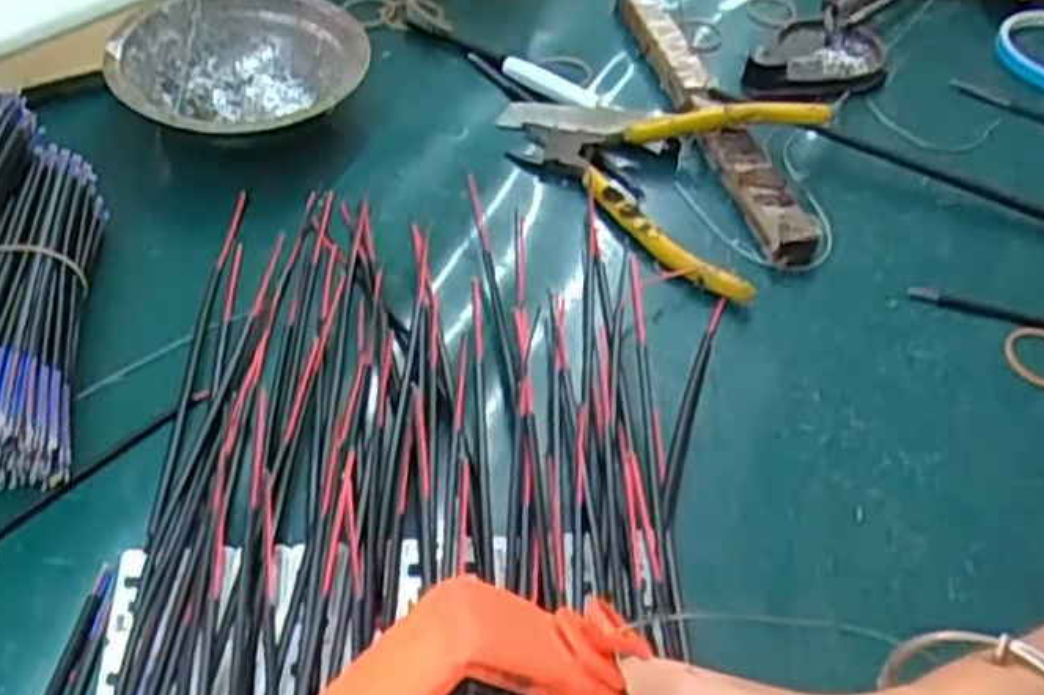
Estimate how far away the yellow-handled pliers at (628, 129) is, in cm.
54.6
